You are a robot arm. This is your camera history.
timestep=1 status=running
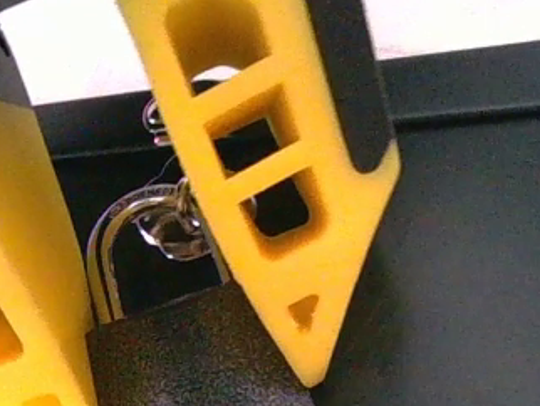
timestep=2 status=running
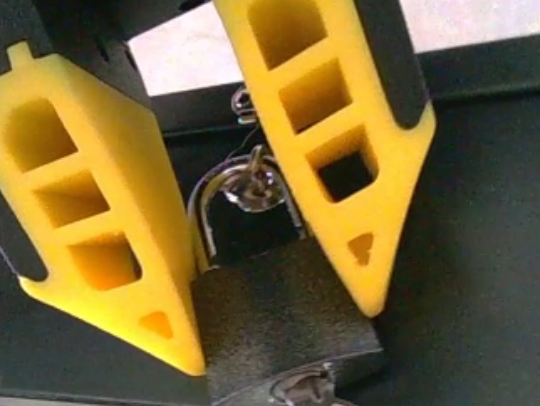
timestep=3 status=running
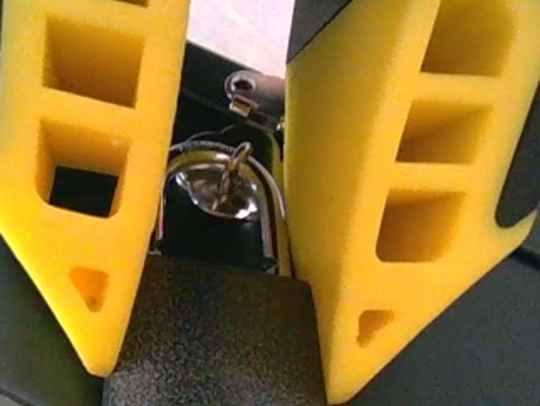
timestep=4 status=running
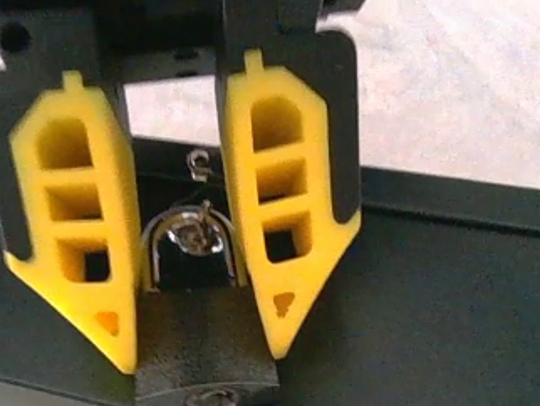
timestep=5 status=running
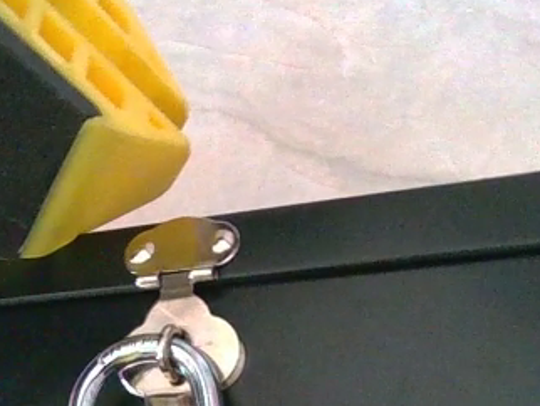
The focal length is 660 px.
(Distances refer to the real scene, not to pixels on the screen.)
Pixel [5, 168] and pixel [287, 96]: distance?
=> About 289 millimetres
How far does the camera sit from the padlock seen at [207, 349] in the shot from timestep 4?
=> About 143 millimetres
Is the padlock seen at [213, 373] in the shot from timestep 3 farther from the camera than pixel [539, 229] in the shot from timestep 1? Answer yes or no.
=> No
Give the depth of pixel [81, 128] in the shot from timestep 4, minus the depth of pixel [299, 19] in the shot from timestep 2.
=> 23 millimetres
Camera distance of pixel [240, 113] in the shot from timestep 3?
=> About 133 millimetres
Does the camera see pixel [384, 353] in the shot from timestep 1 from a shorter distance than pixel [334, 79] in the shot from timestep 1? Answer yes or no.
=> No
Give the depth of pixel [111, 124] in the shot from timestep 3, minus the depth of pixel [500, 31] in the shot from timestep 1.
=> -276 millimetres
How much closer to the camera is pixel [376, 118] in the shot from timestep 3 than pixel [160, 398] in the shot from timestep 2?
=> 51 millimetres
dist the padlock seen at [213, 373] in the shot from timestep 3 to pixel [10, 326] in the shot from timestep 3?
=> About 36 millimetres
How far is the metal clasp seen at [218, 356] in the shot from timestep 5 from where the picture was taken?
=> About 111 millimetres
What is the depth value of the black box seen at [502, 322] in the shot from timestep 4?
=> About 162 millimetres
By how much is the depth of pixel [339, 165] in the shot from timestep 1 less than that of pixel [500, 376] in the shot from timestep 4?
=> 70 millimetres
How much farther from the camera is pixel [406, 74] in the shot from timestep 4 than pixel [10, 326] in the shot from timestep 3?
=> 390 millimetres
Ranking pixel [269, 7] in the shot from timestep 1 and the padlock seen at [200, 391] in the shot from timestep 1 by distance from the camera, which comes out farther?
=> The padlock seen at [200, 391] in the shot from timestep 1
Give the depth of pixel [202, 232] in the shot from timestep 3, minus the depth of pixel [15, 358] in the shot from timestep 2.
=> -50 millimetres
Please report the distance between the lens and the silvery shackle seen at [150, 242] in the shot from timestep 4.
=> About 165 millimetres
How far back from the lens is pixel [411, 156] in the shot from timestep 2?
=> About 110 millimetres
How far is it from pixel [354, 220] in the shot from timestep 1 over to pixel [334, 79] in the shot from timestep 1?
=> About 19 millimetres
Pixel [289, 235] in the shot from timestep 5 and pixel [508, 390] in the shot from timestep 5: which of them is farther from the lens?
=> Pixel [289, 235] in the shot from timestep 5
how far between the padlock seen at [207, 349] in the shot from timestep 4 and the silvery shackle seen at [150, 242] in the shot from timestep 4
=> About 36 millimetres
